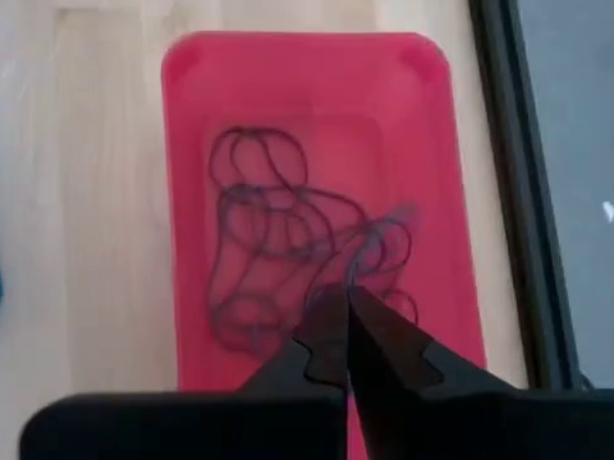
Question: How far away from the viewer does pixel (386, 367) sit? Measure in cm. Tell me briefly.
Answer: Close to 6.8 cm.

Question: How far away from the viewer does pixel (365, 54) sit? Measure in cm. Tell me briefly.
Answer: Close to 19.2 cm.

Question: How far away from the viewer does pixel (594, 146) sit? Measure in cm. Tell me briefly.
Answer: Close to 124.6 cm.

